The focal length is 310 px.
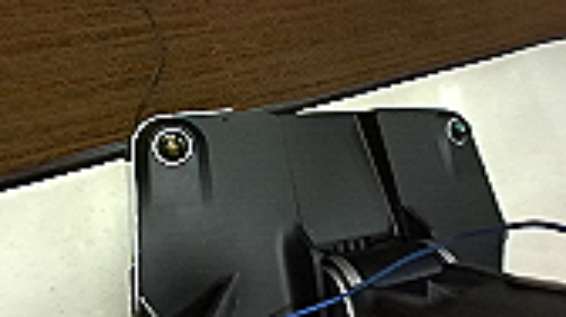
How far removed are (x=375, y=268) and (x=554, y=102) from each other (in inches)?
54.56

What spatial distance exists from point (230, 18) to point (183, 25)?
0.411 ft

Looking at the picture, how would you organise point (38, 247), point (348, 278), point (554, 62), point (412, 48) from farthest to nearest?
point (554, 62) > point (412, 48) > point (38, 247) > point (348, 278)

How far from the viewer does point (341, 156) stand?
549 millimetres

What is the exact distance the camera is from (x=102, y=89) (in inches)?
26.47

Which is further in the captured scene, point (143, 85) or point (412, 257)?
point (143, 85)

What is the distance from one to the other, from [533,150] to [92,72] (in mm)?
1477

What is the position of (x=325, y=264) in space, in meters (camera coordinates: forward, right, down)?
(0.418, 0.058, 0.145)

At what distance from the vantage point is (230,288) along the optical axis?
1.299 feet

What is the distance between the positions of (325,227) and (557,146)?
4.203 feet

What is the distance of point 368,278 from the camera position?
37.7 cm

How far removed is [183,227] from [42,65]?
52.7 cm

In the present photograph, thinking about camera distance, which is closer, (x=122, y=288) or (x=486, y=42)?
(x=122, y=288)

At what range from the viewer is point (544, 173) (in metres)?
1.169

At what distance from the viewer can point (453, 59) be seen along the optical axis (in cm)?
108.7

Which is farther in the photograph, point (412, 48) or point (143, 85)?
point (412, 48)

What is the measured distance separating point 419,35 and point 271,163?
2.839 feet

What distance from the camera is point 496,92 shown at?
3.755 ft

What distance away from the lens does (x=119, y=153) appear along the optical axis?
658mm

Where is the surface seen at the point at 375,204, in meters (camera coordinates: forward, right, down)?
(0.540, 0.164, 0.080)

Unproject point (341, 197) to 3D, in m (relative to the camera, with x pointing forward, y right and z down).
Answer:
(0.522, 0.101, 0.066)

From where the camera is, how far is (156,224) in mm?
406

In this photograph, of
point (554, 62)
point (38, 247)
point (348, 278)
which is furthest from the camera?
point (554, 62)
